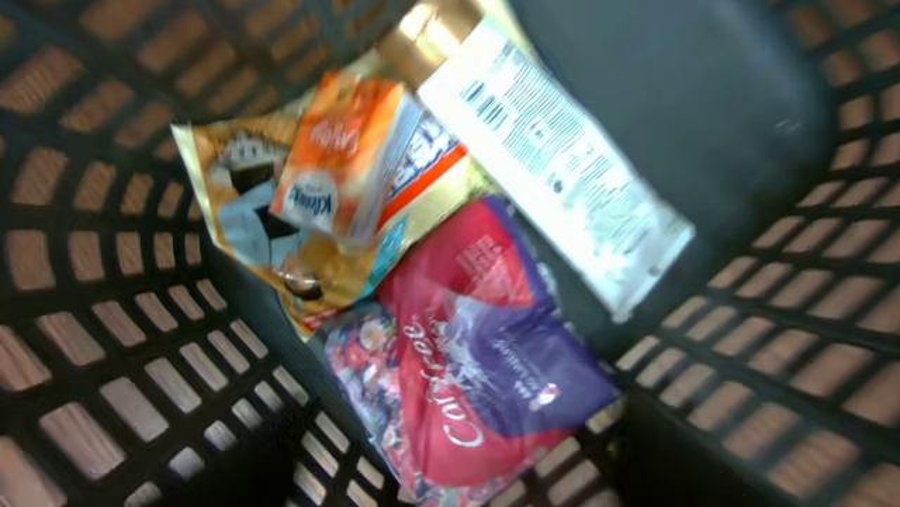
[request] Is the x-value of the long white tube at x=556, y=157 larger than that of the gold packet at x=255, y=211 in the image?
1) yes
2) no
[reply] 1
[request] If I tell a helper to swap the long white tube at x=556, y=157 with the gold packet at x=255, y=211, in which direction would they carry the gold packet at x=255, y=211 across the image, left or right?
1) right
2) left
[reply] 1
